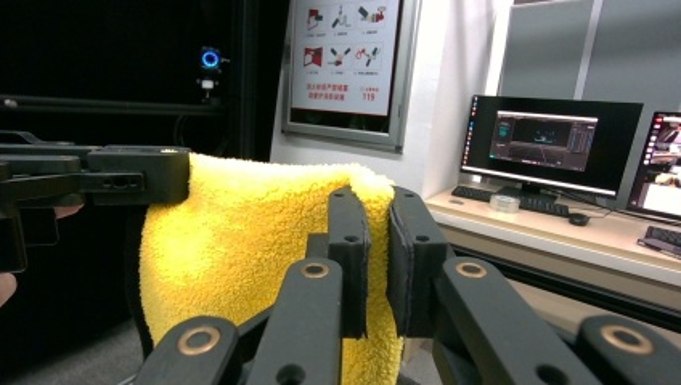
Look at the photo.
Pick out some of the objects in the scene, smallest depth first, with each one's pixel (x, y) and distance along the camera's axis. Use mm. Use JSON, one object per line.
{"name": "black keyboard", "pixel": [668, 236], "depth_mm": 1097}
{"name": "black computer mouse", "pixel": [575, 218], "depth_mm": 1199}
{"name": "black computer monitor", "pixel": [656, 188], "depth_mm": 1226}
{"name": "black keyboard", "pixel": [530, 204], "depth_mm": 1359}
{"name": "framed wall poster", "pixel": [347, 79], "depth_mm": 1441}
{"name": "black computer monitor", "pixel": [538, 145], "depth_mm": 1460}

